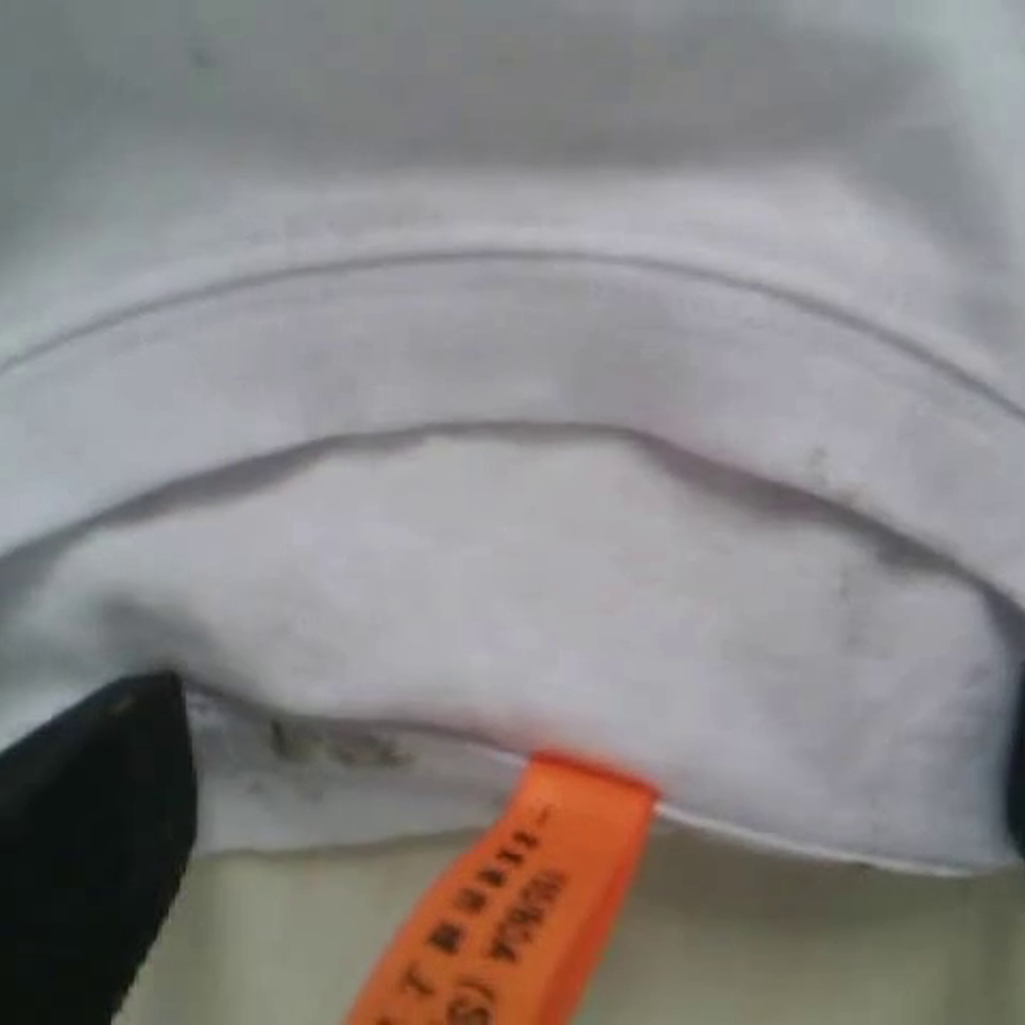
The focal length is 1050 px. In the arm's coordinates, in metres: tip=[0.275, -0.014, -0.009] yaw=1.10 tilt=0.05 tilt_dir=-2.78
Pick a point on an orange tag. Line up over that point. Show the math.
Orange tag: pixel (562, 870)
Spot straight below the gripper: (608, 745)
Error right in the picture ≈ -0.003 m
Error up in the picture ≈ 0.004 m
Picture right, in the arm's axes = (cos(yaw), sin(yaw)) = (cos(1.10), sin(1.10)) = (0.454, 0.891)
Picture up, in the arm's axes = (-sin(yaw), cos(yaw)) = (-0.891, 0.454)
Move = error right · picture right + error up · picture up = -0.003 · (0.454, 0.891) + 0.004 · (-0.891, 0.454) = (-0.005, -0.001) m
Target = tip + move = (0.275, -0.014) + (-0.005, -0.001) = (0.270, -0.015) m
Distance to move = √((-0.005)² + (-0.001)²) = 0.005 m
Lined up before the move (within 0.02 m)? 0.005 < 0.02, so yes
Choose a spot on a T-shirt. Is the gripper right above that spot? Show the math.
T-shirt: pixel (663, 389)
Spot straight below the gripper: (608, 745)
Error right in the picture ≈ 0.005 m
Error up in the picture ≈ 0.041 m
Picture right, in the arm's axes = (cos(yaw), sin(yaw)) = (cos(1.10), sin(1.10)) = (0.454, 0.891)
Picture up, in the arm's axes = (-sin(yaw), cos(yaw)) = (-0.891, 0.454)
Move = error right · picture right + error up · picture up = 0.005 · (0.454, 0.891) + 0.041 · (-0.891, 0.454) = (-0.034, 0.023) m
Target = tip + move = (0.275, -0.014) + (-0.034, 0.023) = (0.241, 0.009) m
Distance to move = √((-0.034)² + 0.023²) = 0.041 m
Lined up (within 0.02 m)? 0.041 ≥ 0.02, so no
